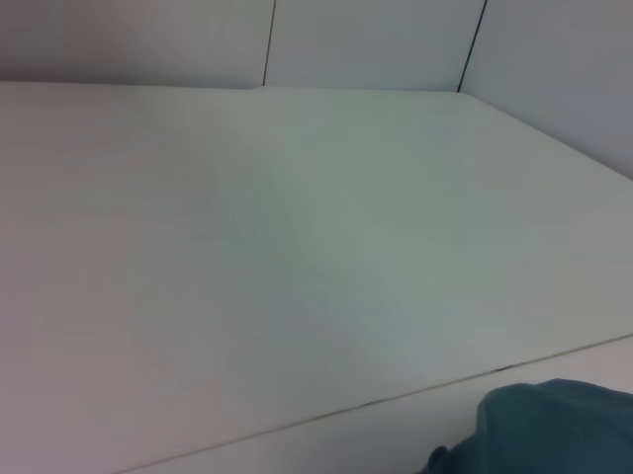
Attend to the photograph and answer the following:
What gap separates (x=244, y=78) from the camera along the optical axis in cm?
86.0

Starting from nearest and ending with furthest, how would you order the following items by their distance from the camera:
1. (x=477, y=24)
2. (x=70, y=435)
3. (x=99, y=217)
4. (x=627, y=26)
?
(x=70, y=435)
(x=99, y=217)
(x=627, y=26)
(x=477, y=24)

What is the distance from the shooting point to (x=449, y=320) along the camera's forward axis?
448 millimetres

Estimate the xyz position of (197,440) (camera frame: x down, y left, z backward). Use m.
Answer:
(0.103, 0.058, -0.311)

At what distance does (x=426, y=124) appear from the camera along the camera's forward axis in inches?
33.89

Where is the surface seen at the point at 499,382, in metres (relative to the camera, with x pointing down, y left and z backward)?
(0.093, -0.124, -0.397)

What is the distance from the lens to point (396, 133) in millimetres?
805

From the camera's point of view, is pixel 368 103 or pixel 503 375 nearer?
pixel 503 375

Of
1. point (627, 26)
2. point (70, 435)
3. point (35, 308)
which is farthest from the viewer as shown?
point (627, 26)

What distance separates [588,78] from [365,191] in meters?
0.462

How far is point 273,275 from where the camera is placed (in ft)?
1.499

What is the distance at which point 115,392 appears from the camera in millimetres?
329

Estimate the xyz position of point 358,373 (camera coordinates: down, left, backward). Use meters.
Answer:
(0.083, -0.030, -0.377)

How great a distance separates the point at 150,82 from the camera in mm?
800

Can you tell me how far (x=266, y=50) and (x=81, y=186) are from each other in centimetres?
42.1

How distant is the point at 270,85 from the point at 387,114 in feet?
0.576

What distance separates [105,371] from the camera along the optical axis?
0.341 metres

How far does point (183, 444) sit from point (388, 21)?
2.567ft

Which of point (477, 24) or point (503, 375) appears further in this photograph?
point (477, 24)

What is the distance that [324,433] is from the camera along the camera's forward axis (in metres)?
0.330

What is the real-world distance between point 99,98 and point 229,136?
0.547 ft

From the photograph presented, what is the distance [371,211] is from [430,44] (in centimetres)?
52.1

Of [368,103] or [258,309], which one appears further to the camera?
[368,103]
